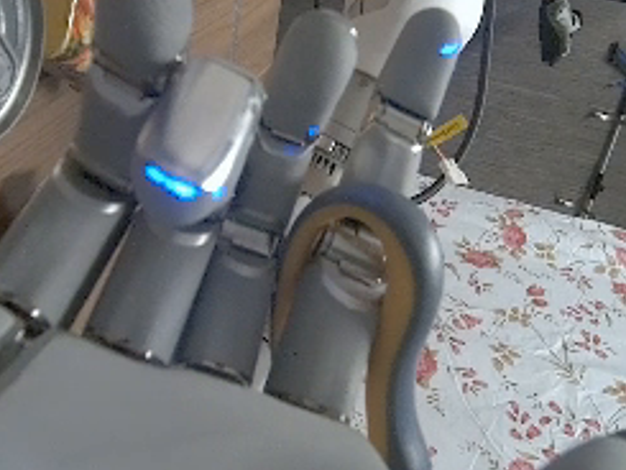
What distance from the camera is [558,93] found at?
198.8 centimetres

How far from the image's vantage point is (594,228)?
4.264 feet

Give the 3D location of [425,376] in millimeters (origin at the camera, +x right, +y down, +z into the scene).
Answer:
(173, 209, 921)

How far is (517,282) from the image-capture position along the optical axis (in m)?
1.141

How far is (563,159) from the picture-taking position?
81.22 inches

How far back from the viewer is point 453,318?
103.3cm

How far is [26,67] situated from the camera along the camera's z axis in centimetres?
19.9

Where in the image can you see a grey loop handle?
[369,310]

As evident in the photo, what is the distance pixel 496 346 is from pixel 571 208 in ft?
4.252

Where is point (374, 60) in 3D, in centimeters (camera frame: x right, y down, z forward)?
(3.9, -10.8, 38.4)

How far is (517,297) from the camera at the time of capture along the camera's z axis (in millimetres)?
1107

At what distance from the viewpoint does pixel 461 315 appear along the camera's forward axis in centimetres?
104.1
